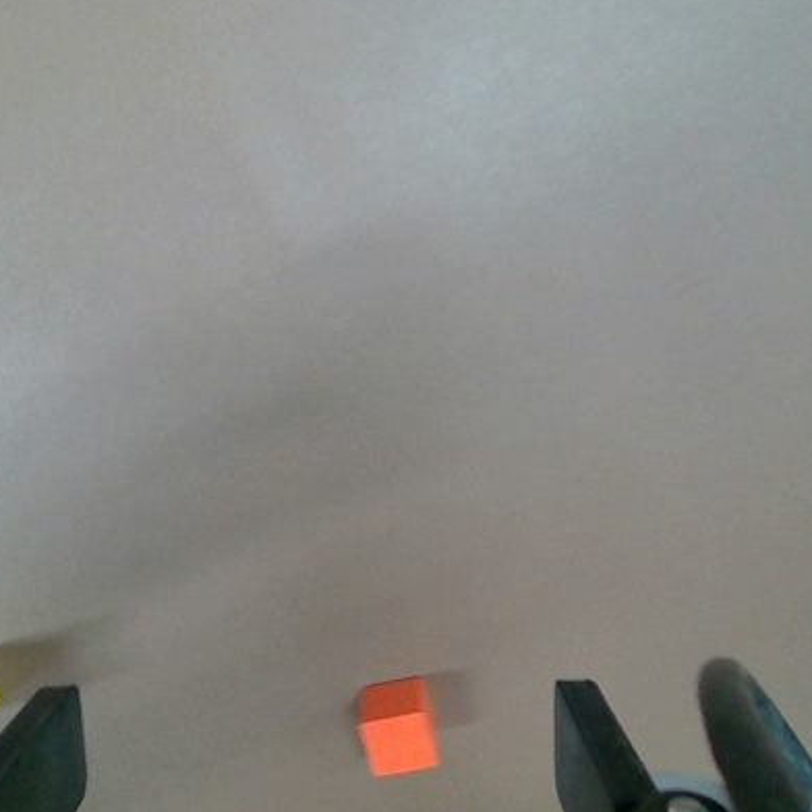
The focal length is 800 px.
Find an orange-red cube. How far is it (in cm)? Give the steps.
Position in the image: (396, 721)
Endpoints: (389, 683), (404, 771)
Apparent size = sqrt((404 - 389)^2 + (771 - 683)^2) = 89 px
Actual size ≈ 6.5 cm
Depth = focal length * actual size / apparent size = 800 * 6.5 / 89 = 58.4 cm
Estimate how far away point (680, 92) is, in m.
0.52
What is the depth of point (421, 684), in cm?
63.9
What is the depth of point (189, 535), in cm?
62.5
